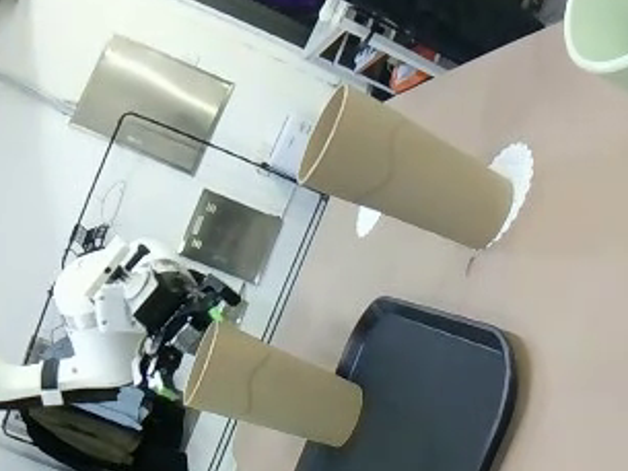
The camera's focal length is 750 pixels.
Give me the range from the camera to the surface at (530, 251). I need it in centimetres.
Around 52.0 centimetres.
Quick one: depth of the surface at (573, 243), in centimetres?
I'd say 47.0 centimetres.
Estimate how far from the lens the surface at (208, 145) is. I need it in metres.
Estimated at 4.321 metres.
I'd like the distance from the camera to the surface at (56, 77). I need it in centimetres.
About 414.6 centimetres.
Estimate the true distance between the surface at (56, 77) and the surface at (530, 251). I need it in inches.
It comes to 161.2 inches.
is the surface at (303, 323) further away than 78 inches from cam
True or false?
False
